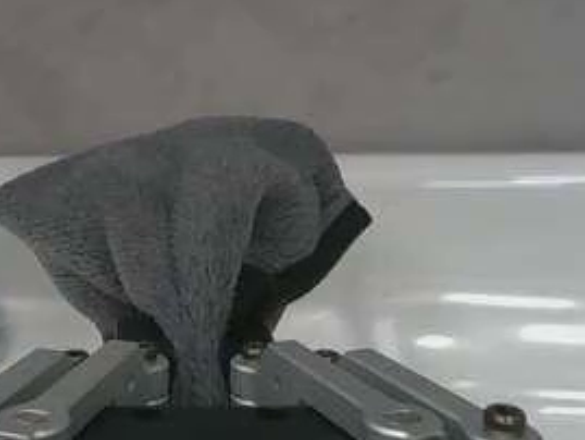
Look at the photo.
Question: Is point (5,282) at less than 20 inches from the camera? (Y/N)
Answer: Y

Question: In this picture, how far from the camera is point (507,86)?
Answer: Estimated at 376 millimetres.

